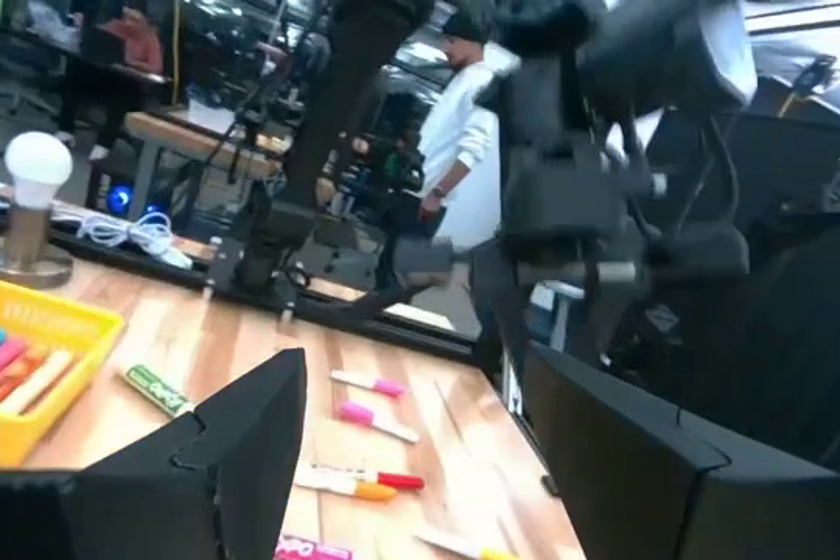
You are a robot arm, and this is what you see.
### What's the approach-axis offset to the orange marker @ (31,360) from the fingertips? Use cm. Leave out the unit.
25.8

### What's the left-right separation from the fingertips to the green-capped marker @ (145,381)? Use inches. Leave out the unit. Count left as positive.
8.3

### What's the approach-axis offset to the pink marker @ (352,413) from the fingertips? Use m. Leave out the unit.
0.344

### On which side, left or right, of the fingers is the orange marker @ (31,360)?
left

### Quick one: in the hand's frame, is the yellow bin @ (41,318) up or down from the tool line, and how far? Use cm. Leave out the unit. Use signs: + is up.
-11.4

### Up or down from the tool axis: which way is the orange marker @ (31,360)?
down

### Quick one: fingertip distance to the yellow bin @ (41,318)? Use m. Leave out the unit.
0.427

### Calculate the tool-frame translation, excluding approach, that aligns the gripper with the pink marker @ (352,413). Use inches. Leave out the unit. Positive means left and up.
(1.4, -9.6)

